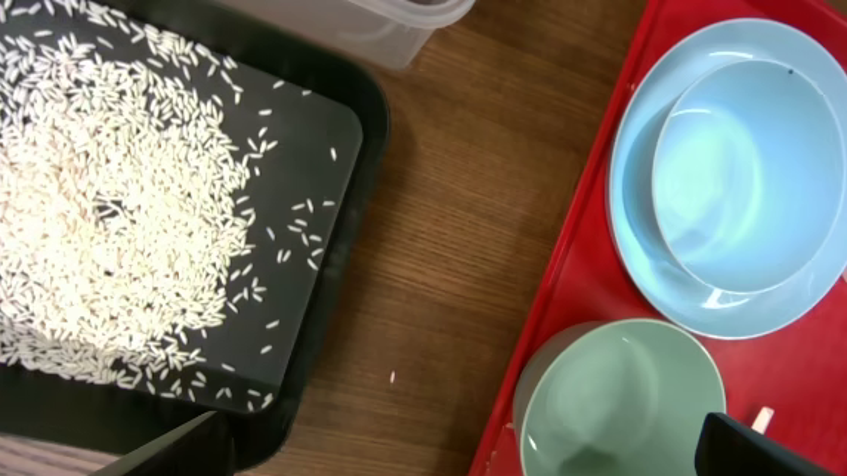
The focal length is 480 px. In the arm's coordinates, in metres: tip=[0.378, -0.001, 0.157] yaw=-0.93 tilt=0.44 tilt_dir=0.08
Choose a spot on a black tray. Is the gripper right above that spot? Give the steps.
Black tray: pixel (105, 419)
Going straight down, the gripper lands at: (391, 303)
Gap right in the image: about -0.128 m
Gap up in the image: about -0.045 m
Image right, in the arm's axes = (cos(yaw), sin(yaw)) = (cos(-0.93), sin(-0.93)) = (0.598, -0.802)
Image up, in the arm's axes = (-sin(yaw), cos(yaw)) = (0.802, 0.598)
Move = gap right * image right + gap up * image up = -0.128 * (0.598, -0.802) + (-0.045) * (0.802, 0.598) = (-0.113, 0.076) m
Goal = tip + move = (0.378, -0.001) + (-0.113, 0.076) = (0.265, 0.075) m
Length of the move = sqrt((-0.113)^2 + 0.076^2) = 0.136 m
Lined up (within 0.02 m)? 0.136 >= 0.02, so no
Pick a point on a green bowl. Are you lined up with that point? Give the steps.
Green bowl: pixel (621, 389)
Going straight down, the gripper lands at: (391, 303)
Gap right in the image: about 0.139 m
Gap up in the image: about -0.058 m
Image right, in the arm's axes = (cos(yaw), sin(yaw)) = (cos(-0.93), sin(-0.93)) = (0.598, -0.802)
Image up, in the arm's axes = (-sin(yaw), cos(yaw)) = (0.802, 0.598)
Move = gap right * image right + gap up * image up = 0.139 * (0.598, -0.802) + (-0.058) * (0.802, 0.598) = (0.037, -0.146) m
Goal = tip + move = (0.378, -0.001) + (0.037, -0.146) = (0.415, -0.147) m
Length of the move = sqrt(0.037^2 + (-0.146)^2) = 0.151 m
Lined up (within 0.02 m)? 0.151 >= 0.02, so no
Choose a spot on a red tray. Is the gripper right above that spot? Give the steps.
Red tray: pixel (828, 370)
Going straight down, the gripper lands at: (391, 303)
Gap right in the image: about 0.307 m
Gap up in the image: about -0.059 m
Image right, in the arm's axes = (cos(yaw), sin(yaw)) = (cos(-0.93), sin(-0.93)) = (0.598, -0.802)
Image up, in the arm's axes = (-sin(yaw), cos(yaw)) = (0.802, 0.598)
Move = gap right * image right + gap up * image up = 0.307 * (0.598, -0.802) + (-0.059) * (0.802, 0.598) = (0.136, -0.281) m
Goal = tip + move = (0.378, -0.001) + (0.136, -0.281) = (0.514, -0.282) m
Length of the move = sqrt(0.136^2 + (-0.281)^2) = 0.312 m
Lined up (within 0.02 m)? 0.312 >= 0.02, so no
